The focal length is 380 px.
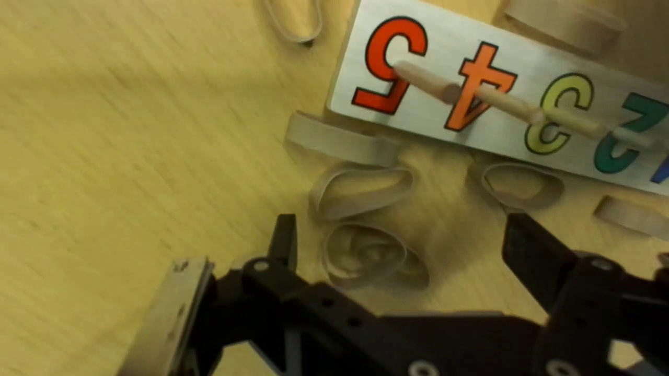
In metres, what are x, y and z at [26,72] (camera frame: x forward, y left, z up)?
(0.159, 0.127, 0.048)

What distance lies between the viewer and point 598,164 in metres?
0.203

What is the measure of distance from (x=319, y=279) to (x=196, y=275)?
0.128 m

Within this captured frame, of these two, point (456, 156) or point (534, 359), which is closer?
point (534, 359)

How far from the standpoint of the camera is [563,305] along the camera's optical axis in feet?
0.307

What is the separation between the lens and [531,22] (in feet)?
0.572

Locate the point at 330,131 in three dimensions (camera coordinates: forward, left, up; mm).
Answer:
(178, 2, 27)

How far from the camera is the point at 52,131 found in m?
0.171

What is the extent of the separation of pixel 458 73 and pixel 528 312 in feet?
0.595

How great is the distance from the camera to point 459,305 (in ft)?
0.826

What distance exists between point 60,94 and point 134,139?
0.033 metres

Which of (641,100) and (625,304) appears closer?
(625,304)

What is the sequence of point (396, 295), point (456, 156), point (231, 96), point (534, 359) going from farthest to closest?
point (396, 295), point (456, 156), point (231, 96), point (534, 359)

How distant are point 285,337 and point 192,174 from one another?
0.115 meters

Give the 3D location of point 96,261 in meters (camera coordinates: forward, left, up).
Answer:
(0.203, 0.125, -0.039)

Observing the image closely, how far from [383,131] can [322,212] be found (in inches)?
2.14

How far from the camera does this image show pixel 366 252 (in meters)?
0.223

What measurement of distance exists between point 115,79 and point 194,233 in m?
0.083

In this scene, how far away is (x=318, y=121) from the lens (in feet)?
0.589

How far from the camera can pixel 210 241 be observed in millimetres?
206

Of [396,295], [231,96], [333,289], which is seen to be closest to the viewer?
[333,289]

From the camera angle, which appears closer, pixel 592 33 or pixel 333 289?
pixel 333 289

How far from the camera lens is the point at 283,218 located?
0.150m
